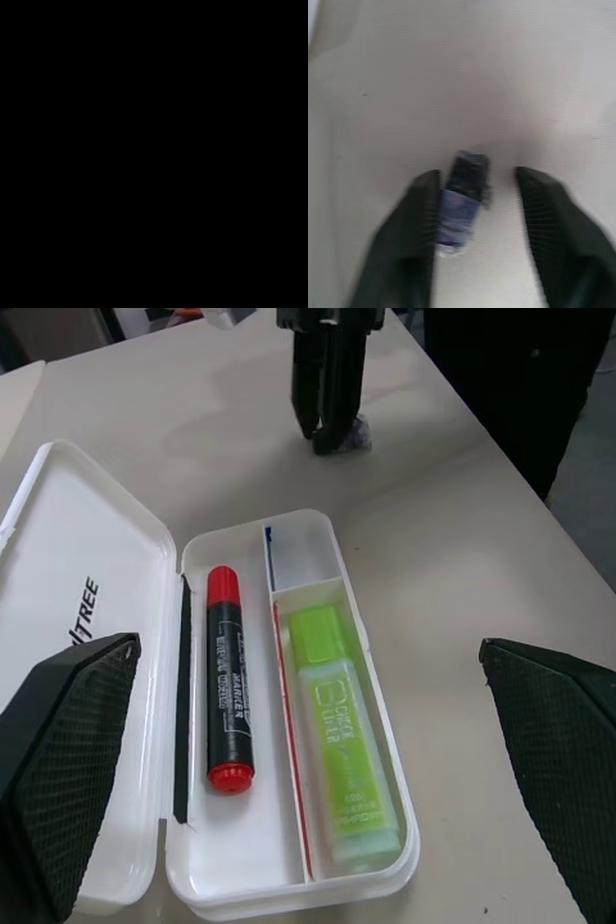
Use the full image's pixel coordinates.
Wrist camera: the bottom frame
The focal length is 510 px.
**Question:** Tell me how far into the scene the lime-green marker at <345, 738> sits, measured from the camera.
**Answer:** Roughly 20 cm.

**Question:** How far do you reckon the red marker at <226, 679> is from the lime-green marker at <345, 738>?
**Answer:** Roughly 6 cm.

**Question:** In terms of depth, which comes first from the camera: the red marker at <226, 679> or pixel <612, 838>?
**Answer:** Pixel <612, 838>.

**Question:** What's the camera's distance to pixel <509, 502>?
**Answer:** Roughly 29 cm.

